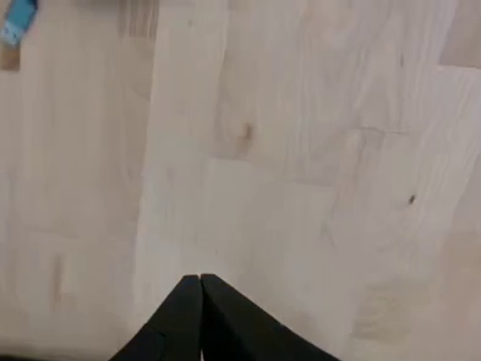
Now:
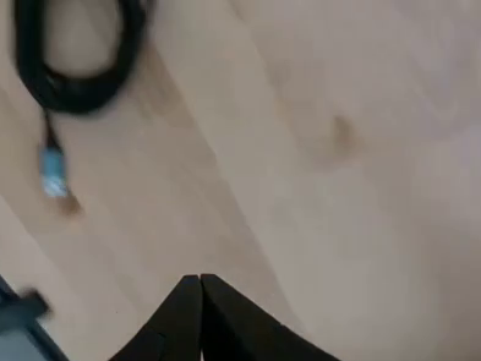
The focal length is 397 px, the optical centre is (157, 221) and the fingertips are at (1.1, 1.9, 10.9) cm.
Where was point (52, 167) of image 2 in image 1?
[19, 16]
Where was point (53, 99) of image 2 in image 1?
out of view
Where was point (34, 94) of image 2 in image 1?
out of view
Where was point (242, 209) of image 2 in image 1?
[147, 153]
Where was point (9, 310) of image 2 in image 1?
out of view
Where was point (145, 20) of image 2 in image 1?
out of view
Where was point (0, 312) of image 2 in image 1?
out of view
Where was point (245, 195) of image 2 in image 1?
[155, 142]
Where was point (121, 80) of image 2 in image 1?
out of view
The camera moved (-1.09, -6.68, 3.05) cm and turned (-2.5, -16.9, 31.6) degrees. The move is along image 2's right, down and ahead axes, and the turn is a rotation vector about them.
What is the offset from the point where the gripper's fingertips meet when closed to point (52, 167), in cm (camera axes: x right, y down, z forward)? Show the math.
In image 1: (19, 16)
Lens distortion: small
Corrected for the turn = (19, 16) rotated by (2.5, 16.9, -31.6) degrees = (51, 80)
Shift in y = 80 - 167 = -87 px
Pixels from centre = 80 - 221 = -141 px
Depth = (focal length × move down - pixels from centre × move ahead) / shift = (397 × (-6.68) - (-141) × 3.05) / (-87) = (-2651.96 - (-430.05)) / (-87) = -2221.91 / (-87) = 25.5 cm
Right of the camera = (x - centre x) × depth / focal length = (52 - 157) × 25.5 / 397 = -6.7 cm
Down from the camera = (y - centre y) × depth / focal length = (167 - 221) × 25.5 / 397 = -3.5 cm
Offset = (right, down, depth) - fingertips = (-6.7, -3.5, 25.5) - (1.1, 1.9, 10.9) = (-7.8, -5.4, 14.6) cm
Between the fingers? no
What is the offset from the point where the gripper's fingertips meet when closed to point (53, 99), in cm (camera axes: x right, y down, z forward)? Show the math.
In image 1: out of view, so can't triangulate
Estimated depth ≈ 21.9 cm
Right of the camera = (x - centre x) × depth / focal length = (53 - 157) × 21.9 / 397 = -5.7 cm
Down from the camera = (y - centre y) × depth / focal length = (99 - 221) × 21.9 / 397 = -6.7 cm
Offset = (right, down, depth) - fingertips = (-5.7, -6.7, 21.9) - (1.1, 1.9, 10.9) = (-6.8, -8.6, 11.0) cm
Between the fingers? no
